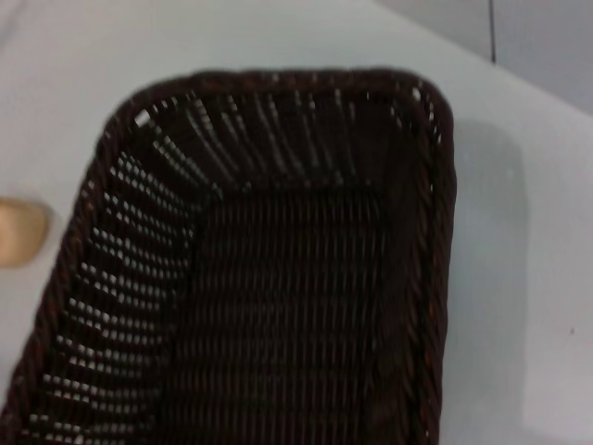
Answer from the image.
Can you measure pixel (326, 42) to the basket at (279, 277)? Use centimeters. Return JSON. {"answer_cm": 19.9}
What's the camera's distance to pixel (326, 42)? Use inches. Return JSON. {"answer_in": 18.1}
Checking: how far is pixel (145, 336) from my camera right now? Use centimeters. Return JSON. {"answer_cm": 39.4}
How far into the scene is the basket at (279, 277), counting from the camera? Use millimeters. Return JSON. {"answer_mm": 404}
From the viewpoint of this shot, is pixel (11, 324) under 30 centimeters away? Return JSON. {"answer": false}
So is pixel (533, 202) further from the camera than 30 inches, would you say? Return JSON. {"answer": false}
